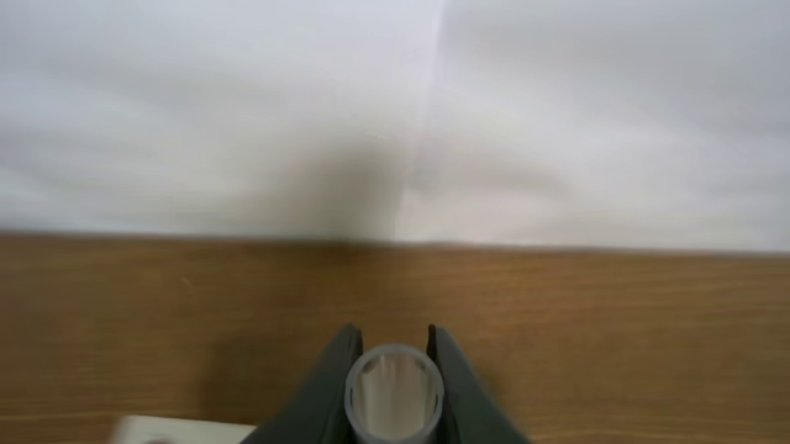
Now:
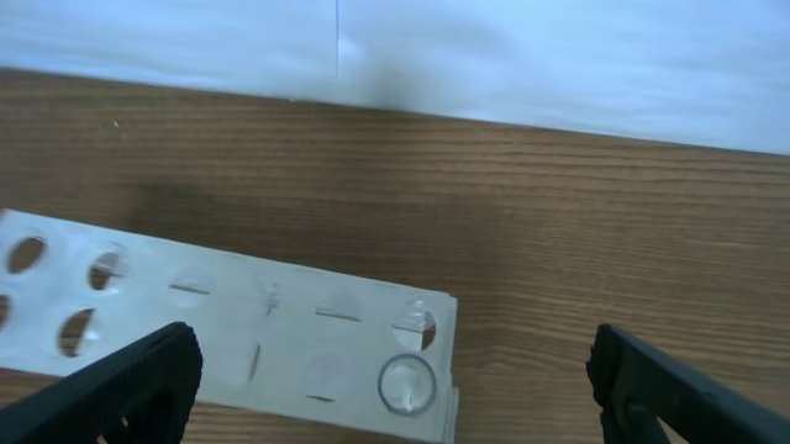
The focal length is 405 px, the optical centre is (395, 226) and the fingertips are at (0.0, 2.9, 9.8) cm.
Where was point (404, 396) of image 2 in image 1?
out of view
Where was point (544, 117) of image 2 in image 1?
[593, 239]
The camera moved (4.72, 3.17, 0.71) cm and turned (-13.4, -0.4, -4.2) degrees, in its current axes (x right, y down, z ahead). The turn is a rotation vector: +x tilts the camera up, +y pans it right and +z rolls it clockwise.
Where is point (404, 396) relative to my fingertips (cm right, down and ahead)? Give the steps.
Same point in image 1: out of view, so can't triangulate
Depth by eye ≈ 15.1 cm
Right of the camera = (x - centre x) × depth / focal length = (404 - 395) × 15.1 / 405 = 0.3 cm
Down from the camera = (y - centre y) × depth / focal length = (396 - 226) × 15.1 / 405 = 6.3 cm
From the fingertips = (right, down, depth) - fingertips = (0.3, 6.3, 15.1) - (0.0, 2.9, 9.8) = (0.3, 3.4, 5.3) cm
Between the fingers? no
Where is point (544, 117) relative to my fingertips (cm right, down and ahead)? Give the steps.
Same point in image 1: (593, 239)
Lens distortion: small
Corrected for the turn = (593, 239) rotated by (13.4, 0.4, 4.2) degrees = (602, 158)
Disparity in x = 602 - 544 = 58 px
Pixels from centre = 602 - 395 = 207 px
Depth = (focal length × move right - pixels from centre × move ahead) / disparity = (405 × 4.72 - 207 × 0.71) / 58 = (1911.6 - 146.97) / 58 = 1764.63 / 58 = 30.4 cm
Right of the camera ≈ 11.3 cm
Down from the camera ≈ -8.2 cm
From the fingertips = (right, down, depth) - fingertips = (11.3, -8.2, 30.4) - (0.0, 2.9, 9.8) = (11.3, -11.1, 20.6) cm
Between the fingers? no
